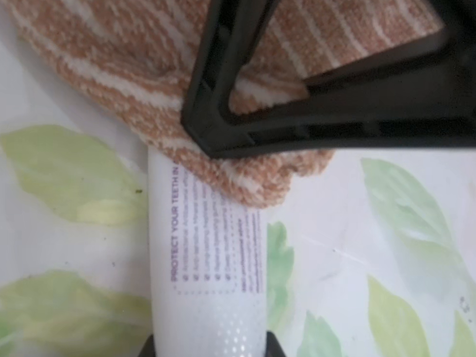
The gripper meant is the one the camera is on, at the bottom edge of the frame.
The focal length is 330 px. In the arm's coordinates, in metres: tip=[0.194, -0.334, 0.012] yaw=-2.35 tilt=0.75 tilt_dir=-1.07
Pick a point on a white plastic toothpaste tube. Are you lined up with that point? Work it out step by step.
White plastic toothpaste tube: at (206, 282)
Where the gripper would land, going straight down: (217, 356)
Gap right in the picture ≈ -0.007 m
Gap up in the picture ≈ 0.020 m
Picture right, in the arm's axes = (cos(yaw), sin(yaw)) = (cos(-2.35), sin(-2.35)) = (-0.703, -0.711)
Picture up, in the arm's axes = (-sin(yaw), cos(yaw)) = (0.711, -0.703)
Move = gap right × picture right + gap up × picture up = -0.007 × (-0.703, -0.711) + 0.020 × (0.711, -0.703) = (0.019, -0.009) m
New position = tip + move = (0.194, -0.334) + (0.019, -0.009) = (0.213, -0.343) m
Distance to move = √(0.019² + (-0.009)²) = 0.021 m
Lined up (within 0.02 m)? 0.021 ≥ 0.02, so no
